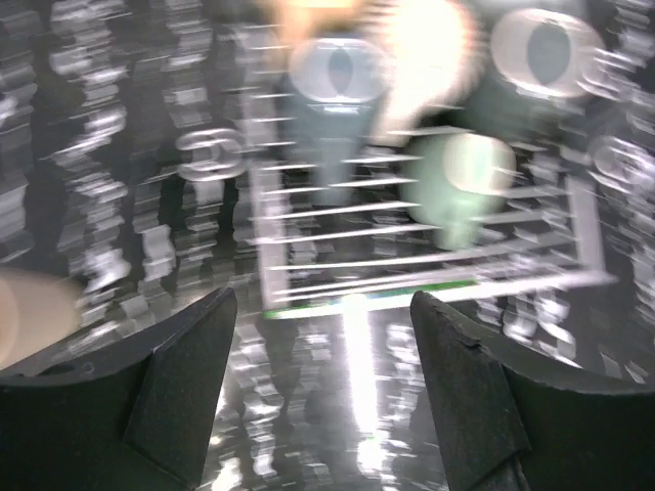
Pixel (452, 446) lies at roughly 10.5 cm from the camera.
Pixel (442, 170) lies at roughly 33.2 cm from the camera.
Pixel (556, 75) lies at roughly 31.4 cm from the camera.
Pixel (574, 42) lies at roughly 31.6 cm from the camera.
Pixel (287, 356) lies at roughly 41.1 cm from the camera.
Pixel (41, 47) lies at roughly 40.5 cm from the camera.
